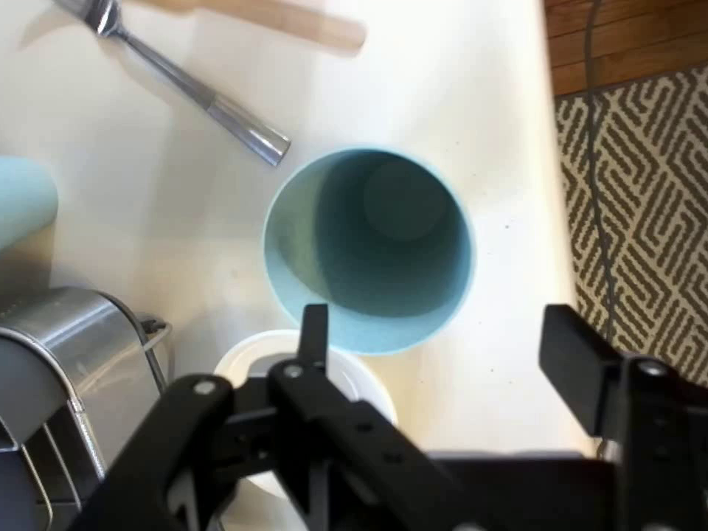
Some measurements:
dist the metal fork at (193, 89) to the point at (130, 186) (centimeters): 9
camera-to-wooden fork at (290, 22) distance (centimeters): 33
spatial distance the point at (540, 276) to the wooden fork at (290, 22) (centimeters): 22
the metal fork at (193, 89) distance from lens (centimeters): 35
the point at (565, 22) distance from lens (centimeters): 112
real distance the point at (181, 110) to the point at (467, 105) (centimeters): 19
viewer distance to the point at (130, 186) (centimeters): 39
